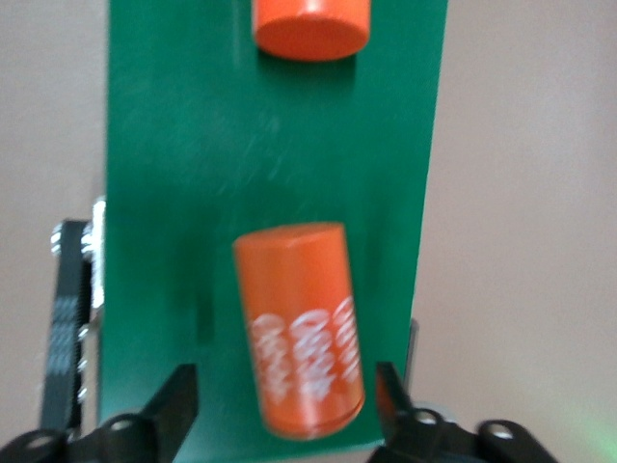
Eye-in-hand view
* **left-right and up-down from the tool axis to the orange cylinder located at (292, 267):** Right: 4 mm, up: 53 mm.
* **distance from camera to the orange cylinder located at (292, 267):** 134 mm.
